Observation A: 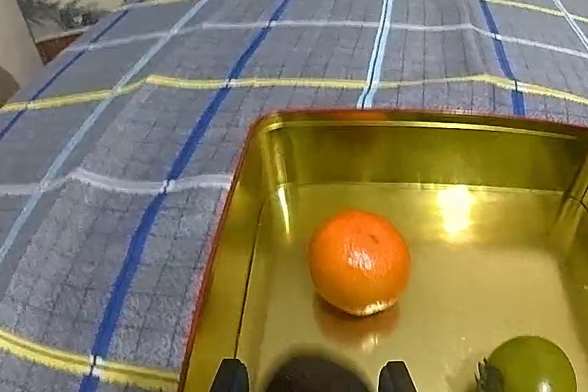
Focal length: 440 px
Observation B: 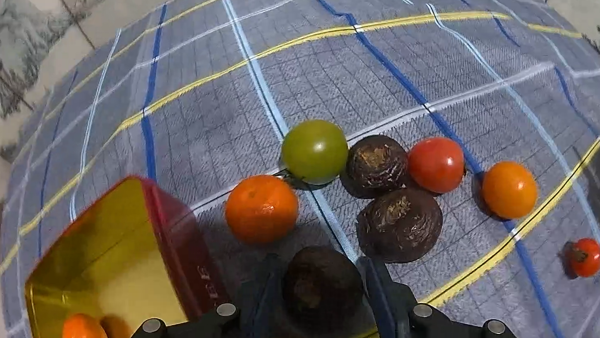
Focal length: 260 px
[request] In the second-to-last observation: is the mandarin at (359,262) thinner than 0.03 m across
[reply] No
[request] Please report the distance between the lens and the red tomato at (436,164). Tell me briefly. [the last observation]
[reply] The red tomato at (436,164) appears at a camera distance of 0.126 m.
